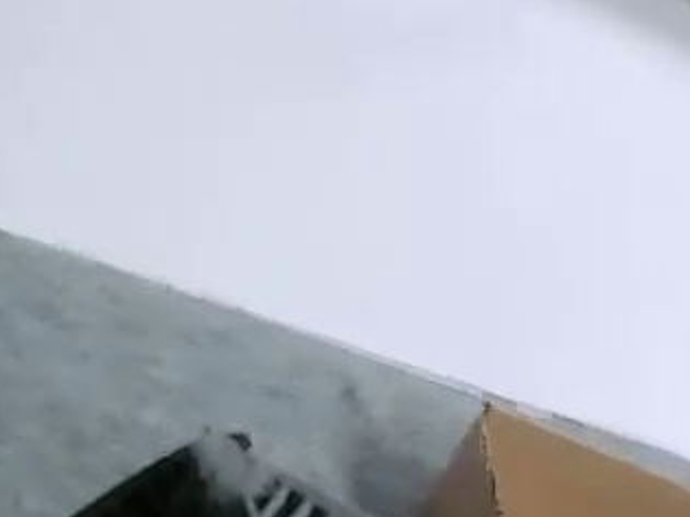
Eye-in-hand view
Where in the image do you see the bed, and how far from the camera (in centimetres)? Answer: No bed in view, so I can't say.
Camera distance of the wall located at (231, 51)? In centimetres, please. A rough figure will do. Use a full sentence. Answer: The depth of the wall located at (231, 51) is 46cm.
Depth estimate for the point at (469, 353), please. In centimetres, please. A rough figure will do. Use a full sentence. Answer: In this image, the depth of the point at (469, 353) is roughly 55cm.
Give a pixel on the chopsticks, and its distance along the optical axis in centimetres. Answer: No chopsticks in view, so I can't say.
